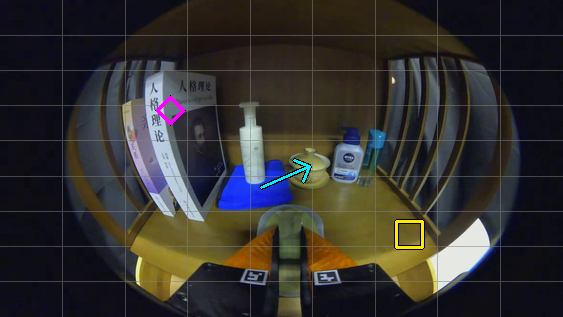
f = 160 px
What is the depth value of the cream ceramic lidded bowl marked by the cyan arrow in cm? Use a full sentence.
The camera is 28.0 cm from the cream ceramic lidded bowl marked by the cyan arrow.

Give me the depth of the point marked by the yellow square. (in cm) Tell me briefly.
Its depth is about 16.1 cm.

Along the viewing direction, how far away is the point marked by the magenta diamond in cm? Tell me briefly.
The depth is 14.6 cm.

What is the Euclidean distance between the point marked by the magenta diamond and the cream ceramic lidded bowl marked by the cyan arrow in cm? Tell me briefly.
roughly 24.5 cm

